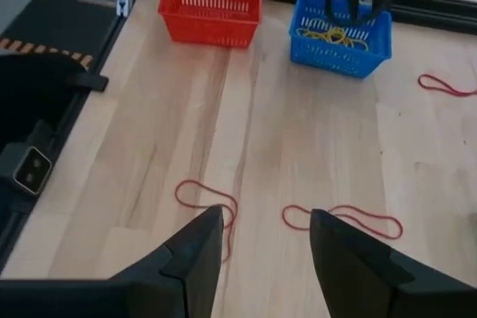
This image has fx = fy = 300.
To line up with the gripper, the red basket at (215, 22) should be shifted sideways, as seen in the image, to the right.
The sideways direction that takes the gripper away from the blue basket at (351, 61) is left.
